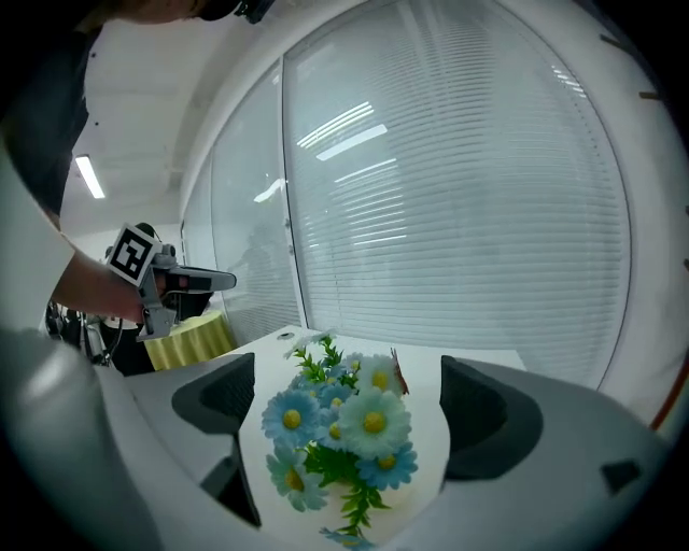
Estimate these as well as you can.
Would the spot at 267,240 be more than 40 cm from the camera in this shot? Yep.
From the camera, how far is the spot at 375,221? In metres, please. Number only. 0.397
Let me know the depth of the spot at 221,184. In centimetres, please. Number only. 82.5
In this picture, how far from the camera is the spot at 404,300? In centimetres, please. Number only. 39.4
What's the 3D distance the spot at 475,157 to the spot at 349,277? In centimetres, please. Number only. 43.0
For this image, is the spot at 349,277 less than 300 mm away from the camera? Nope.
